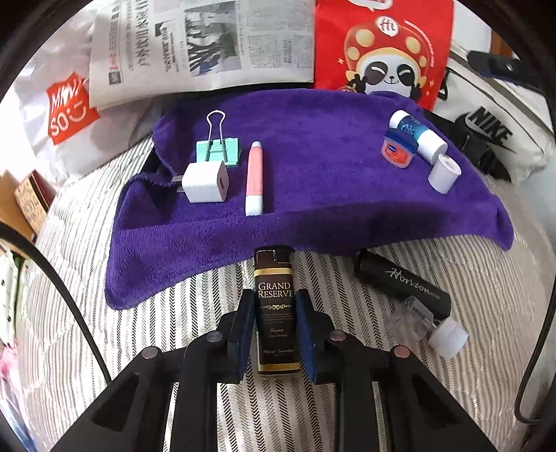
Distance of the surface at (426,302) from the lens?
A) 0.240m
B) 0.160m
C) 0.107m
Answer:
C
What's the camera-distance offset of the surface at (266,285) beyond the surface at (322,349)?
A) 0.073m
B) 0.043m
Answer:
B
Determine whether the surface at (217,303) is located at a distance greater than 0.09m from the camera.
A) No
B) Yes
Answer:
B
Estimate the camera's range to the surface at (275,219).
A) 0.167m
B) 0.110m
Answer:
B
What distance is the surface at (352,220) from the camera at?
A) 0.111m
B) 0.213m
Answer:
A
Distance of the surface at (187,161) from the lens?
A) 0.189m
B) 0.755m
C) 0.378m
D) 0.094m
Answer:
A
